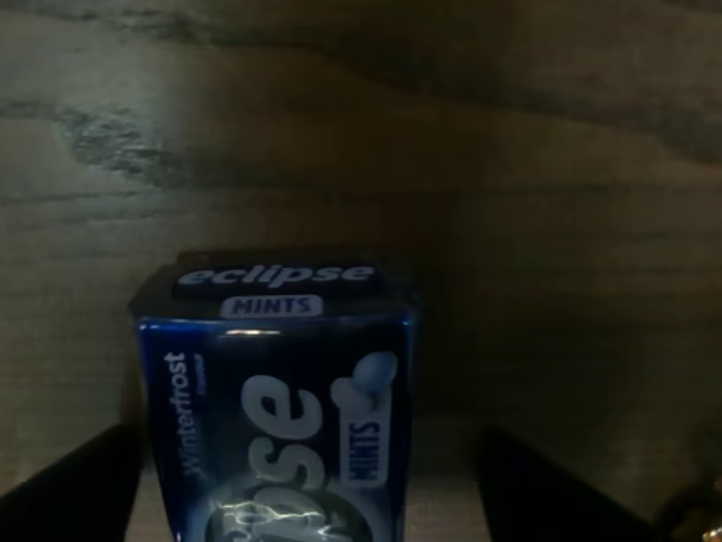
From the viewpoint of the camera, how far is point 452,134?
0.080m

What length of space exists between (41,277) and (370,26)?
0.069 meters

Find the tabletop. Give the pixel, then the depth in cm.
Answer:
[557, 166], 8.2 cm

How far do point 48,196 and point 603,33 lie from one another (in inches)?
3.55

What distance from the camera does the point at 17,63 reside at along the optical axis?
7.2 cm

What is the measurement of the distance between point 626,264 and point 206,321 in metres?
0.072

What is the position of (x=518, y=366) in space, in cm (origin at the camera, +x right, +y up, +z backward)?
(2.9, -1.8, -9.5)

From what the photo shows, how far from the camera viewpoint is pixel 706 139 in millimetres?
84

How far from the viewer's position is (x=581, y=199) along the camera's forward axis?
85 millimetres

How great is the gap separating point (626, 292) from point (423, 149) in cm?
4.5

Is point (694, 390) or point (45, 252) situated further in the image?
point (694, 390)

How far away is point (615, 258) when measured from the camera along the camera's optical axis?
3.54 inches

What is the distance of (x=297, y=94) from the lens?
0.250 feet

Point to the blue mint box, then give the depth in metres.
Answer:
[271, 407], 0.068 metres

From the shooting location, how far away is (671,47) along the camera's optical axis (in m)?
0.077

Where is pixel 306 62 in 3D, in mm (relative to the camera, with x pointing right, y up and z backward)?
(-9, 32, -75)

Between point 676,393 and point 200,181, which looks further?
point 676,393

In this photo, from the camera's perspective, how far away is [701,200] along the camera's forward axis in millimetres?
88
